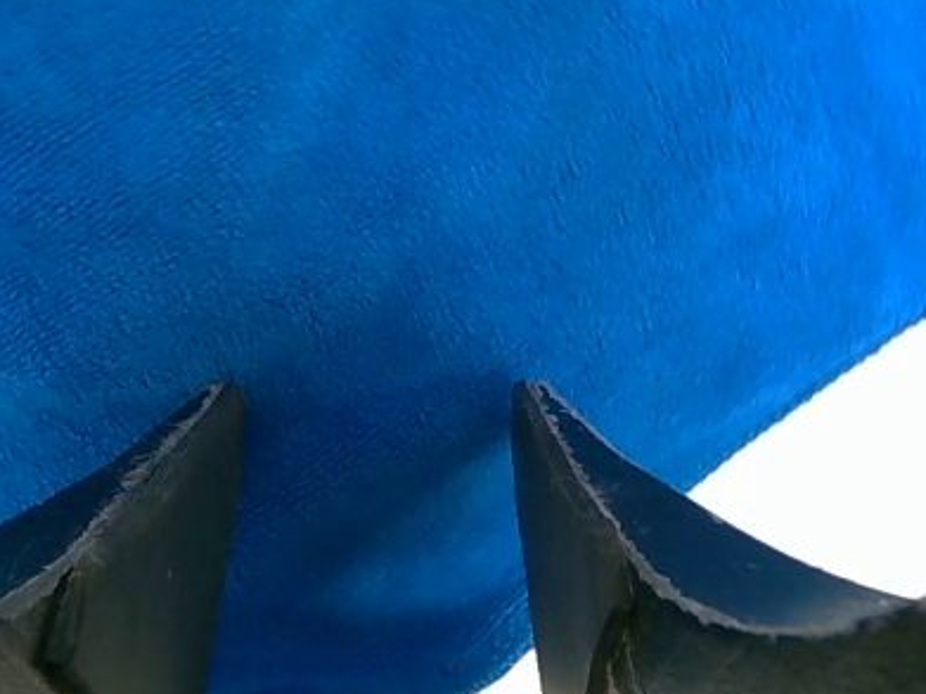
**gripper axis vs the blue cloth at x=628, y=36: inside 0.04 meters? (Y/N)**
N.

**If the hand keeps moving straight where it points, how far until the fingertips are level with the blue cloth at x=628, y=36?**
Approximately 4.5 centimeters.

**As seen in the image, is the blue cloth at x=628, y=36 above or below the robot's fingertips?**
Above.

